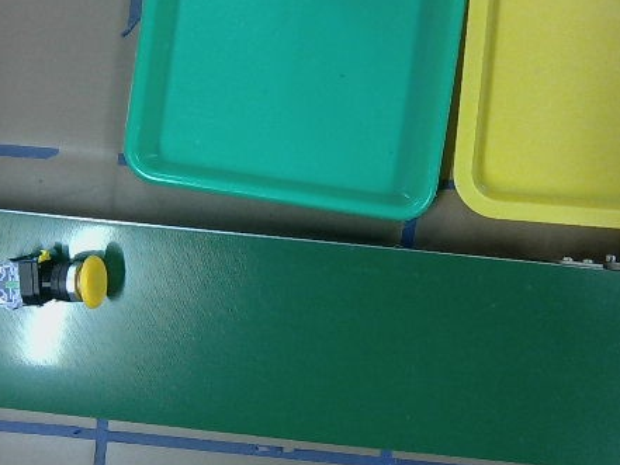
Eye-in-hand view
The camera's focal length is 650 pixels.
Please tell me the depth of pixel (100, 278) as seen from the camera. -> I'd estimate 47.5 centimeters.
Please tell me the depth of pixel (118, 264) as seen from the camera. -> I'd estimate 48.2 centimeters.
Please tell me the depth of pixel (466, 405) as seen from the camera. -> I'd estimate 47.6 centimeters.
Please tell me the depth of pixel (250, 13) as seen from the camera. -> I'd estimate 54.9 centimeters.
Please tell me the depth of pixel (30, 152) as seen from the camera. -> I'd estimate 55.5 centimeters.
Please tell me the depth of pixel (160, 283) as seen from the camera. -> I'd estimate 48.1 centimeters.
